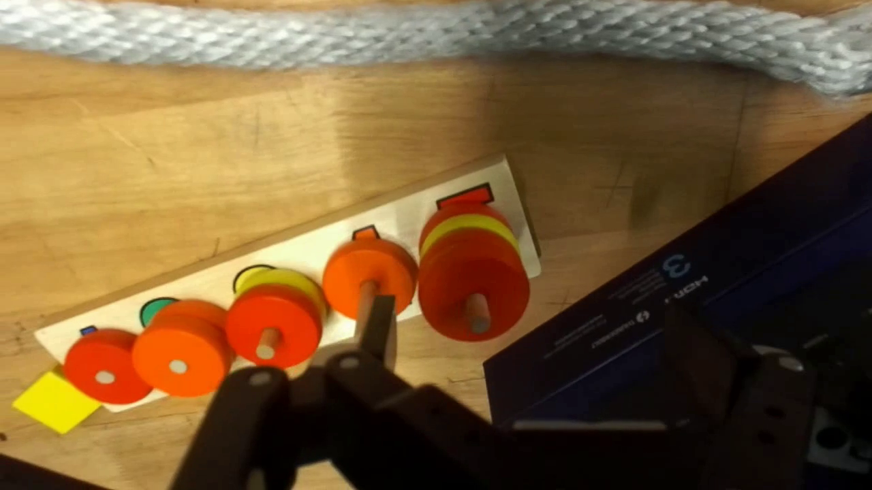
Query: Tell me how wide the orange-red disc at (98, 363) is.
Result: about 3.2 cm
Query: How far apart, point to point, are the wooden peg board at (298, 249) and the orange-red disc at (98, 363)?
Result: about 10.6 cm
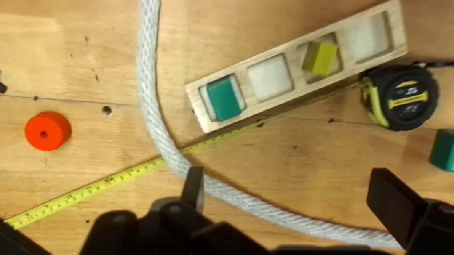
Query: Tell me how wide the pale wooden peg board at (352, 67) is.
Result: about 5.2 cm
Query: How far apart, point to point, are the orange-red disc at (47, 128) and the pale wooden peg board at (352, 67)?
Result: about 30.0 cm
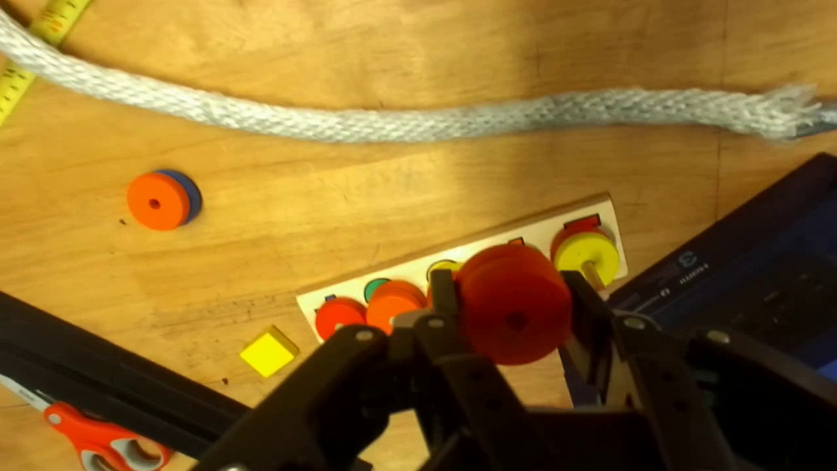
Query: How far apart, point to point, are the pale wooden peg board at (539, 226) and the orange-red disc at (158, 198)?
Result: about 23.9 cm
